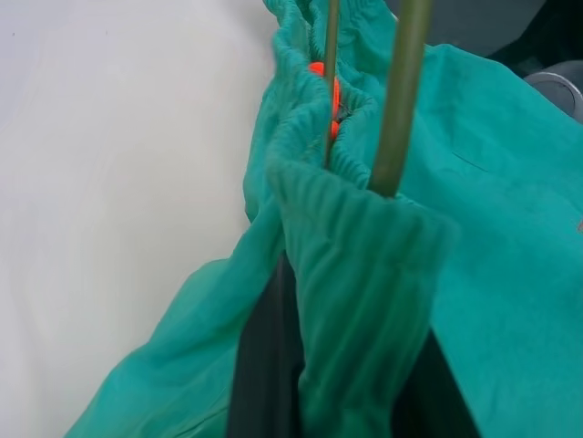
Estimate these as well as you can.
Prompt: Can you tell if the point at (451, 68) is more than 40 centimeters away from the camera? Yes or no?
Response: no

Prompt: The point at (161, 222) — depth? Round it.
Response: 21 centimeters or so.

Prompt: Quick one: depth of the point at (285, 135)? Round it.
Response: The camera is 8 centimeters from the point at (285, 135).

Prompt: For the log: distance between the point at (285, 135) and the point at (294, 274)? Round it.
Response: Just about 3 centimeters.

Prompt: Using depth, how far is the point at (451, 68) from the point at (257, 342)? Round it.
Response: Roughly 19 centimeters in a straight line.

